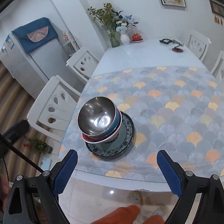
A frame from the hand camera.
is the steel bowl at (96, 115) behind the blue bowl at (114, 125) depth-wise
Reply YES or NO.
YES
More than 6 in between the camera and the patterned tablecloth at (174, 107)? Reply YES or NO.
YES
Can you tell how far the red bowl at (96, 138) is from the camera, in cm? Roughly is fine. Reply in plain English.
The estimated depth of the red bowl at (96, 138) from the camera is 28 cm.
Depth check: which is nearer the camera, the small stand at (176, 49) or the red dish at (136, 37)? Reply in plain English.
Depth-wise, of the small stand at (176, 49) and the red dish at (136, 37), the nearer is the small stand.
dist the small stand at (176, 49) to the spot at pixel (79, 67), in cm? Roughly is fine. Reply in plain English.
A straight line from the small stand at (176, 49) to the spot at pixel (79, 67) would be 81 cm long.
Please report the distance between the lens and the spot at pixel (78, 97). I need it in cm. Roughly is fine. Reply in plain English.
From the lens, the spot at pixel (78, 97) is about 75 cm away.
